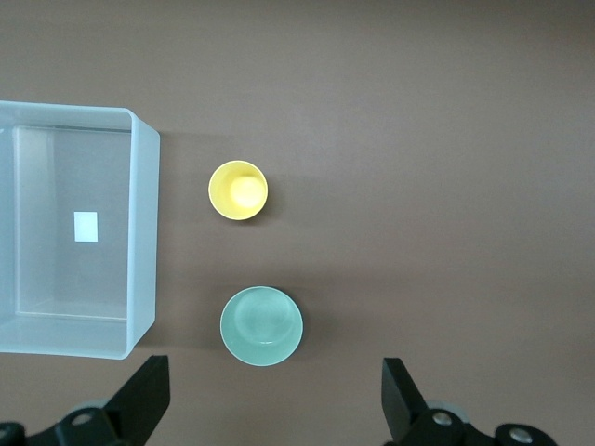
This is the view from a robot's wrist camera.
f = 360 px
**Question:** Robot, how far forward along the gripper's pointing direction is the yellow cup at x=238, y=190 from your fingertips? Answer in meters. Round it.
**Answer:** 0.39 meters

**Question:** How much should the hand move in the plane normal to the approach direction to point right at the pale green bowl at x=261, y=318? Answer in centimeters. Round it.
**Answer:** left 5 centimeters; down 12 centimeters

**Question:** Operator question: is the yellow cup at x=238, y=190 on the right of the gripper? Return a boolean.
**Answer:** false

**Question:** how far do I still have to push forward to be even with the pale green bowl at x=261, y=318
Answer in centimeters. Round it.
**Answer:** 40 centimeters

